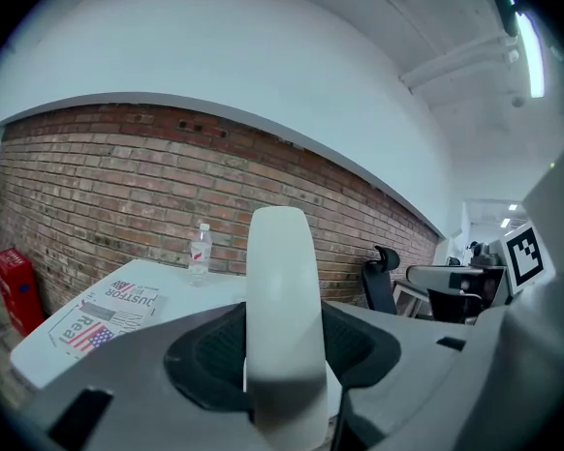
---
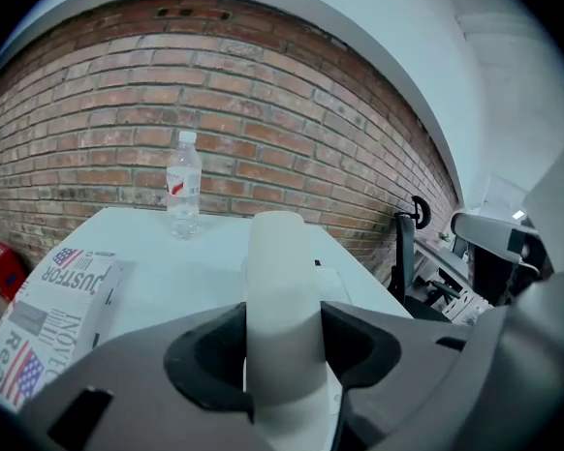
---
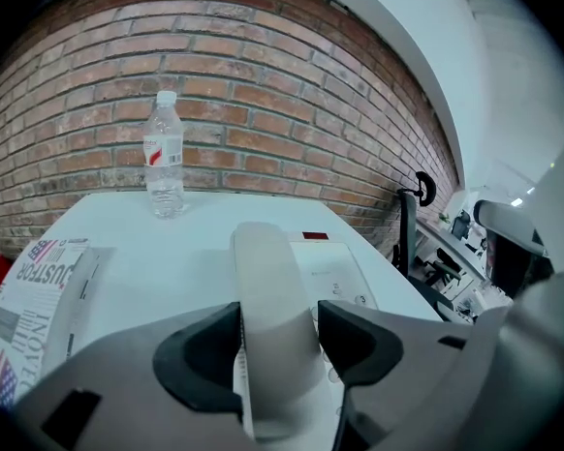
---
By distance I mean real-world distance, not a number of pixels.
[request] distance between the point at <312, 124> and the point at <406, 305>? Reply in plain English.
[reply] Approximately 524 mm.
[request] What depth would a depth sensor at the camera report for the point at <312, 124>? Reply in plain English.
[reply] It's 399 mm away.
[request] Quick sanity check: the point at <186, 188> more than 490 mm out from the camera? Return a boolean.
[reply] false
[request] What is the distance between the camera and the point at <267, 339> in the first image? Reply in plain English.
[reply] It's about 67 mm away.
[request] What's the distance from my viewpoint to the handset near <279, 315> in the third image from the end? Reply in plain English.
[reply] It's about 72 mm away.
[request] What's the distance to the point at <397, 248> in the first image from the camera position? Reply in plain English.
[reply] Close to 1139 mm.
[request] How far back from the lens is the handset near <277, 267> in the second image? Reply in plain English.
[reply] The handset near <277, 267> in the second image sits about 88 mm away.
